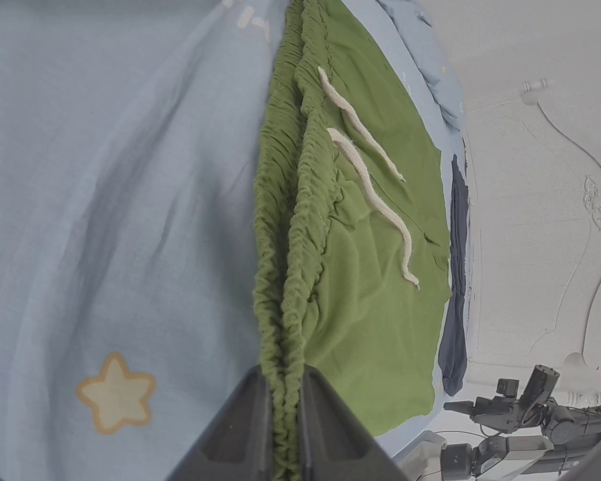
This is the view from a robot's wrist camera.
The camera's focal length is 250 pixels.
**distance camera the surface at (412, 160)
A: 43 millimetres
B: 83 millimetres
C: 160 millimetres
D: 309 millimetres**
D

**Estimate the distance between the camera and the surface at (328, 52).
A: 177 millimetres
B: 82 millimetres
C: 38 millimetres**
A

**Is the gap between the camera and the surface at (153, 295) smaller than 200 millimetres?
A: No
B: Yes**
B

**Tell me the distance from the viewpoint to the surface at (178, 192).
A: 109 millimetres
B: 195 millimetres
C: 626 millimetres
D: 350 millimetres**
A

